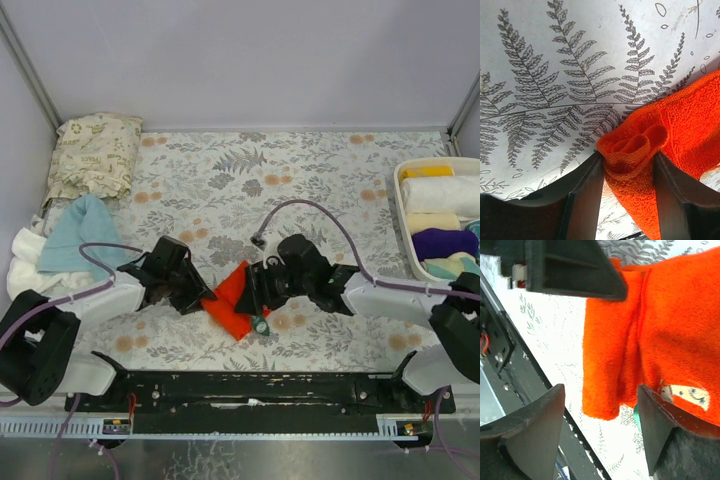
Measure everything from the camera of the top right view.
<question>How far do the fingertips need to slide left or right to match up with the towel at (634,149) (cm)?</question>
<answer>0.4 cm right</answer>
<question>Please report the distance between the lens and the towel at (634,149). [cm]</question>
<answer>13.1 cm</answer>
